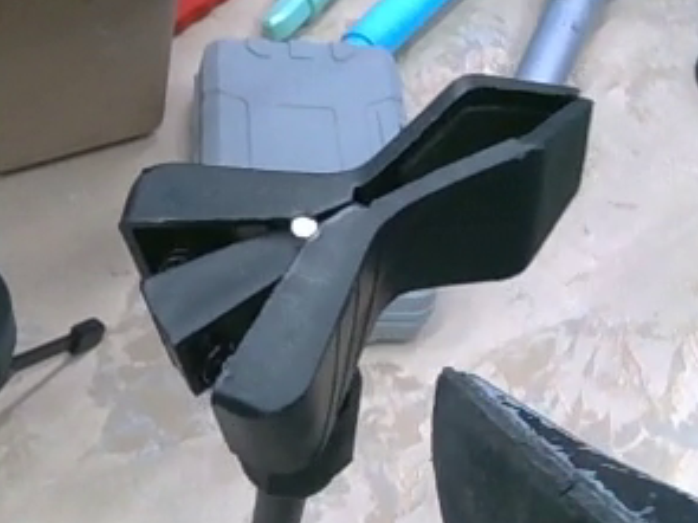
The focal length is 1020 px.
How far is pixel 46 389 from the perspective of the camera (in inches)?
19.19

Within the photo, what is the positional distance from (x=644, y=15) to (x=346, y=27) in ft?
0.734

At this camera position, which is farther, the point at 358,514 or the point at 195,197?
the point at 358,514

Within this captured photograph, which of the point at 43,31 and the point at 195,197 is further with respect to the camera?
the point at 43,31

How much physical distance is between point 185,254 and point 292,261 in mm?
19

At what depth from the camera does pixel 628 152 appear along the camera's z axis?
0.668 m

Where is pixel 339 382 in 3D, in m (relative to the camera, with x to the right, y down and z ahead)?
(-0.002, 0.018, 0.159)

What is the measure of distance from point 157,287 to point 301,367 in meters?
0.029

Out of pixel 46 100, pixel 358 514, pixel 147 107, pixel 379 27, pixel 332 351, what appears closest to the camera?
pixel 332 351

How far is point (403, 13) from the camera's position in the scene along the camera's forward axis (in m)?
0.685

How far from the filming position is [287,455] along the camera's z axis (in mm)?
158

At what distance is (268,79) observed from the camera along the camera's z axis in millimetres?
591

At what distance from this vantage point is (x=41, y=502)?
1.477 ft

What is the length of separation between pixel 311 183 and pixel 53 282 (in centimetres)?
39.7

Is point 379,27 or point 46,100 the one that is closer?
point 46,100

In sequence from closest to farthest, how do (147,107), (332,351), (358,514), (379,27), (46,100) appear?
(332,351)
(358,514)
(46,100)
(147,107)
(379,27)

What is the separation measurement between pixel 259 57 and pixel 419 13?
0.476 ft

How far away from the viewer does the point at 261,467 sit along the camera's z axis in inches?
6.41

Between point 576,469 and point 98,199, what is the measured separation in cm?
49.5

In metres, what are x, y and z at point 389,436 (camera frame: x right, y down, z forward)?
(0.017, 0.085, 0.506)

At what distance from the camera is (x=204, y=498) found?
1.532 feet

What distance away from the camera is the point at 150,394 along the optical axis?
49.6cm

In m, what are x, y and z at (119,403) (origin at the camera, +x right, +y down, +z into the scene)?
(-0.113, 0.069, 0.490)
